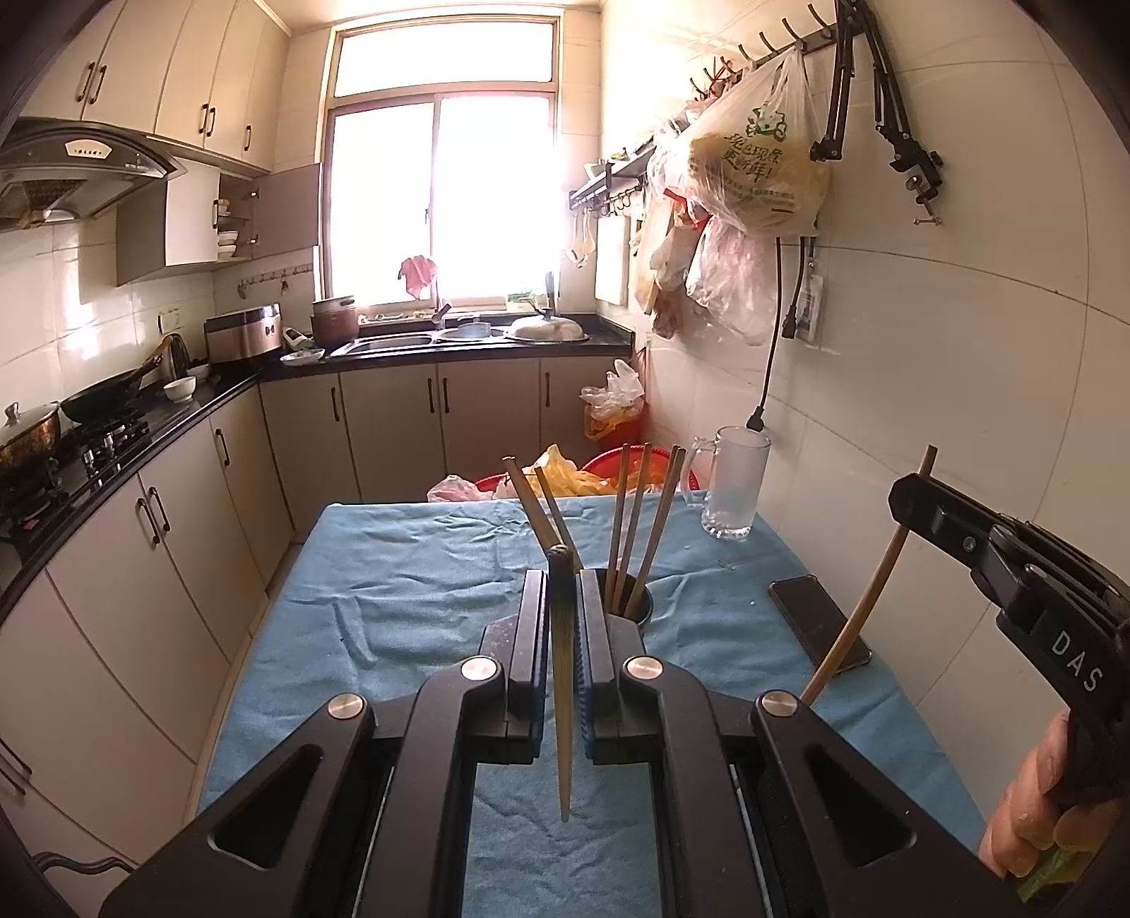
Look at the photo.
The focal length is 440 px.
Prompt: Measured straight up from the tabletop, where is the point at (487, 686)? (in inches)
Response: Its height is 11.3 inches.

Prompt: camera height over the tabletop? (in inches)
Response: The camera is at 14.1 inches.

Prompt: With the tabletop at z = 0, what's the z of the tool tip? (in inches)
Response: I'd estimate 10.6 inches.

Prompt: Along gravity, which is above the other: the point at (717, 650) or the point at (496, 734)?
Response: It's the point at (496, 734).

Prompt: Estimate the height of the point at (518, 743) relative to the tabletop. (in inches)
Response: It's 11.1 inches up.

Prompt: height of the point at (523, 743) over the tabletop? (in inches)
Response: Its height is 11.1 inches.

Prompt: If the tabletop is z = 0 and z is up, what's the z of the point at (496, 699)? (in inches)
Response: Its height is 11.2 inches.

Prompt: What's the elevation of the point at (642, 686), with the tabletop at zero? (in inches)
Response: Its height is 11.3 inches.

